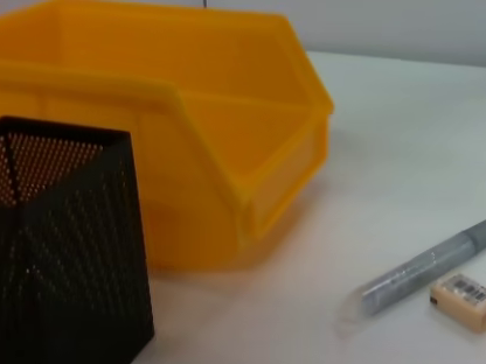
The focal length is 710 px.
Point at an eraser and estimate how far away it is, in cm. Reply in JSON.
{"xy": [469, 300], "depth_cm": 36.4}
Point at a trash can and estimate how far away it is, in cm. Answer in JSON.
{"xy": [161, 149], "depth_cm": 37.3}
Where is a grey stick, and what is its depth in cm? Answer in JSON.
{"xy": [432, 259], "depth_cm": 39.9}
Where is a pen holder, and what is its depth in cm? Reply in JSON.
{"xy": [39, 254], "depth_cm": 27.3}
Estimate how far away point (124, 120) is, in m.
0.375
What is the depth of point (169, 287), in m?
0.400
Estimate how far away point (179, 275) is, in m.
0.410
